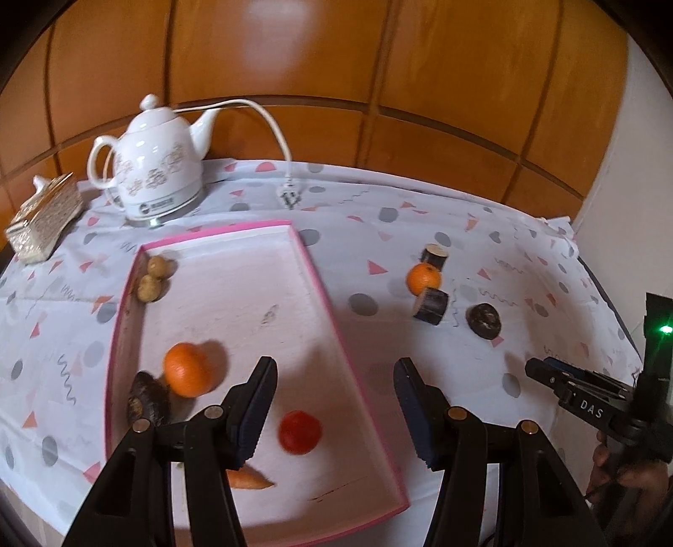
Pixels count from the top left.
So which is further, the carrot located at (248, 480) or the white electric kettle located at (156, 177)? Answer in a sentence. I'd go with the white electric kettle.
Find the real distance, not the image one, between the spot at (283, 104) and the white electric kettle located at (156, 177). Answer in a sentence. They're about 9.8 inches apart.
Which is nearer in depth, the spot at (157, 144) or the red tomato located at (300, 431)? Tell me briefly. Looks like the red tomato located at (300, 431).
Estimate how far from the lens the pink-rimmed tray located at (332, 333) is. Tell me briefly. Roughly 7.9 inches.
